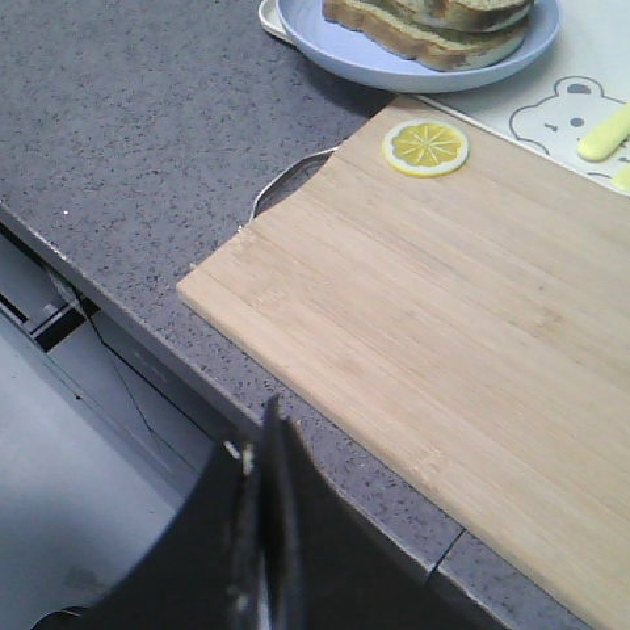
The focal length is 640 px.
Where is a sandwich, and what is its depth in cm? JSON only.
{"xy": [441, 33], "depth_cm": 49.2}
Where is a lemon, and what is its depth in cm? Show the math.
Pixel: (421, 147)
Edges: (382, 148), (467, 148)
Size in pixels = 467 - 382 = 85 px
Real size ≈ 5.7 cm
Distance from the camera = focal length × real size / size in pixels = 640 × 5.7 / 85 = 42.9 cm
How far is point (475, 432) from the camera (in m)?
0.333
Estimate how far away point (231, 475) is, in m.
0.093
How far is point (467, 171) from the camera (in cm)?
44.0
